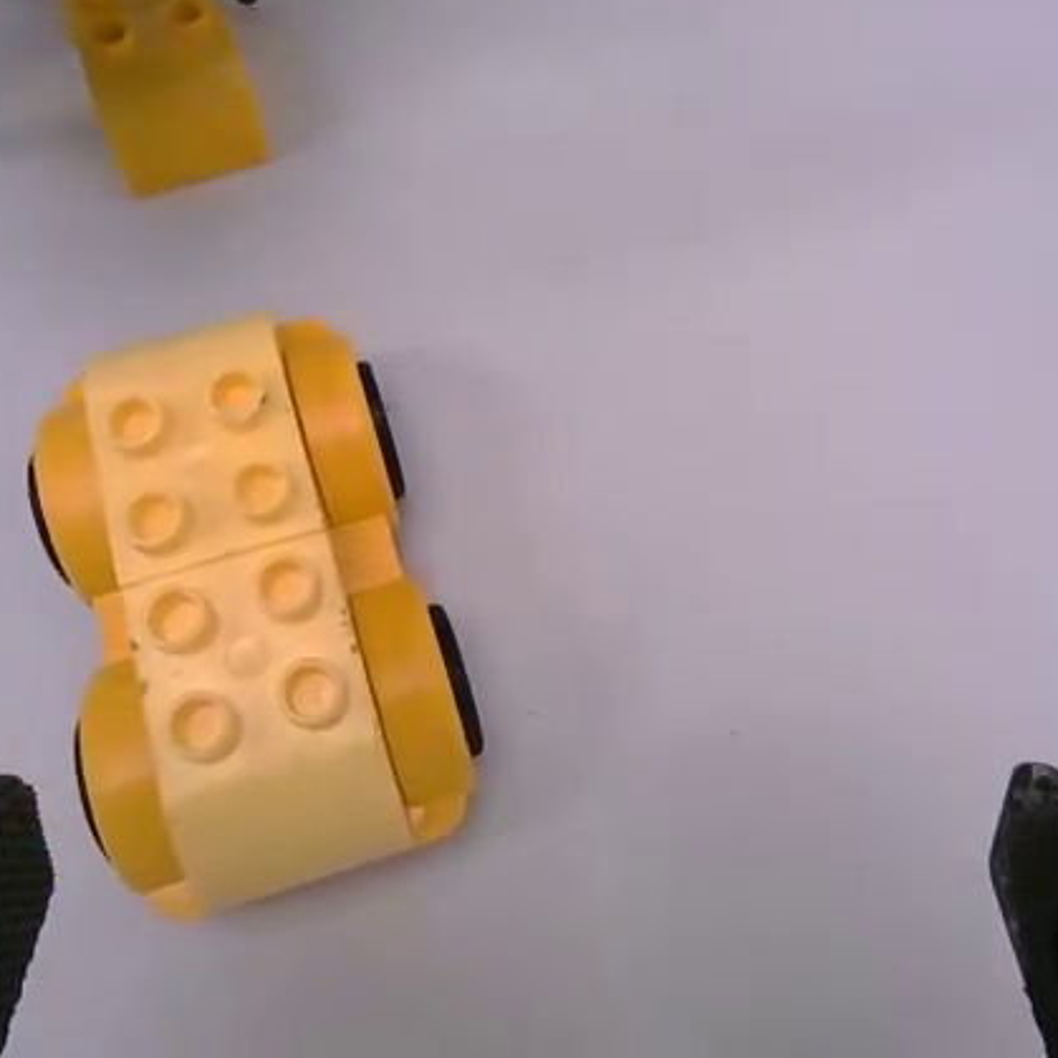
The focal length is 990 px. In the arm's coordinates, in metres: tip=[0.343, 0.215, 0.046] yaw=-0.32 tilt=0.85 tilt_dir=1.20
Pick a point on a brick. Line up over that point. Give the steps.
Brick: pixel (167, 74)
Going straight down, the gripper lands at: (490, 851)
Offset right in the image ≈ -0.069 m
Offset up in the image ≈ 0.150 m
Image right, in the arm's axes = (cos(yaw), sin(yaw)) = (cos(-0.32), sin(-0.32)) = (0.949, -0.315)
Image up, in the arm's axes = (-sin(yaw), cos(yaw)) = (0.315, 0.949)
Move = offset right × image right + offset up × image up = -0.069 × (0.949, -0.315) + 0.150 × (0.315, 0.949) = (-0.018, 0.164) m
New position = tip + move = (0.343, 0.215) + (-0.018, 0.164) = (0.325, 0.379) m
Distance to move = √((-0.018)² + 0.164²) = 0.165 m
Lined up before the move (within 0.02 m)? 0.165 ≥ 0.02, so no
